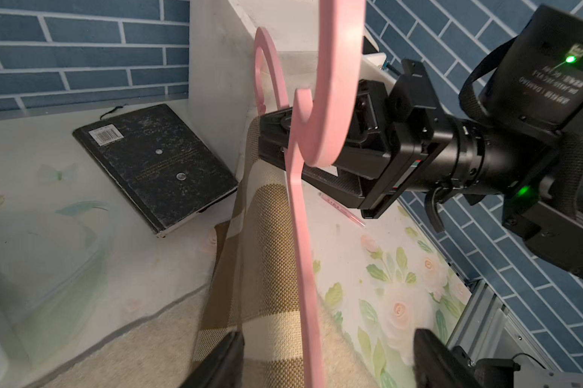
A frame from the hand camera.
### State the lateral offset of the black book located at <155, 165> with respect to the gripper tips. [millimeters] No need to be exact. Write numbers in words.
left: two hundred eighty-seven millimetres

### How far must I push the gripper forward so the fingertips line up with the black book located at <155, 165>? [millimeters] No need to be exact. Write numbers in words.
three hundred thirty-one millimetres

